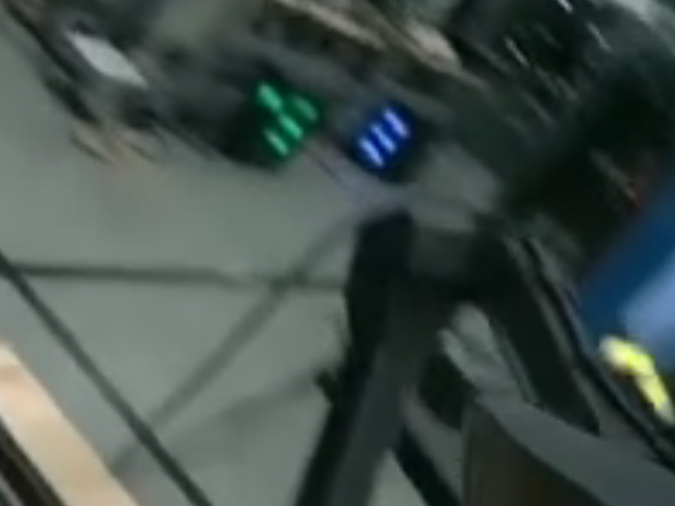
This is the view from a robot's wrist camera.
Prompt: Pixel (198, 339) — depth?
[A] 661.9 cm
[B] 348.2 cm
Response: [B]

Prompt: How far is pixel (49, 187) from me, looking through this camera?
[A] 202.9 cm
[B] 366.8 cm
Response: [B]

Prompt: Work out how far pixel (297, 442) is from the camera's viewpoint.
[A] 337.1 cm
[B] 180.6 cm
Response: [A]

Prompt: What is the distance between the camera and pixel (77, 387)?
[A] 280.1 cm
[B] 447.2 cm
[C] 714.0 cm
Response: [A]

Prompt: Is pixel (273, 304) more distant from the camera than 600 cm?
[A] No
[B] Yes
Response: [A]

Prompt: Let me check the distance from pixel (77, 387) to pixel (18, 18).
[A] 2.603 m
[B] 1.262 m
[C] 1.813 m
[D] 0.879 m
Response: [A]

